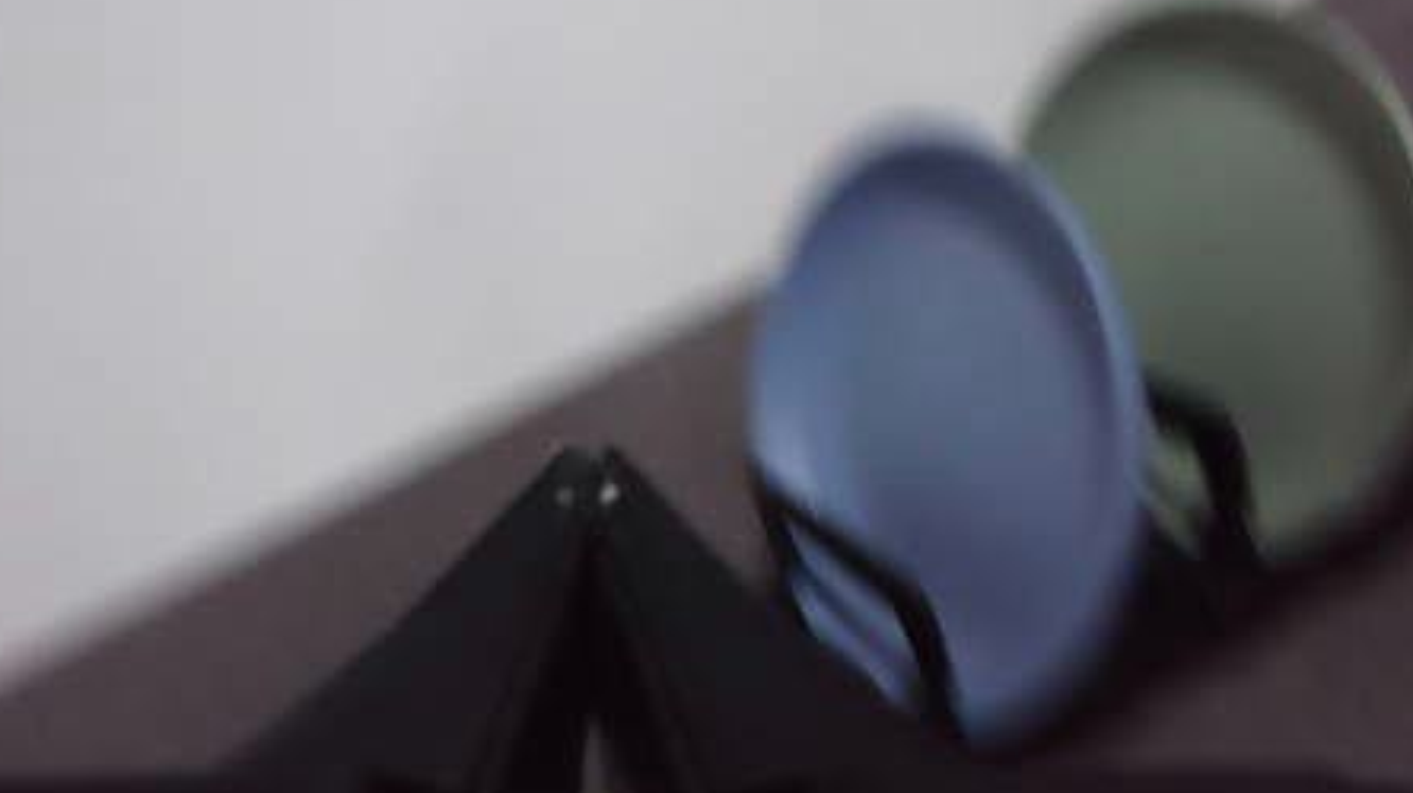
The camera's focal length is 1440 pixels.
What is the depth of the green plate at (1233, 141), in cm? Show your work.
Physical span ≈ 17.9 cm
Opposite edges: (1146, 3), (1400, 459)
Span in the image = √((1400 − 1146)² + (459 − 3)²) = 522 px
Depth = focal length × physical span / span in the image = 1440 × 17.9 / 522 = 49.4 cm
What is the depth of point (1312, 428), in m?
0.466
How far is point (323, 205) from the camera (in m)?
0.748
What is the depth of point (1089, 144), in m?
0.559
